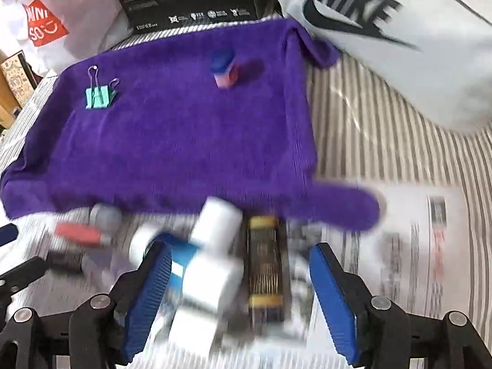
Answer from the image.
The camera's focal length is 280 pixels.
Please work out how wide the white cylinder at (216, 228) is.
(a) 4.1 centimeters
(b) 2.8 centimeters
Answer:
(b)
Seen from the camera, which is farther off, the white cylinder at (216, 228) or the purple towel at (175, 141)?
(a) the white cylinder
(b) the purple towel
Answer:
(b)
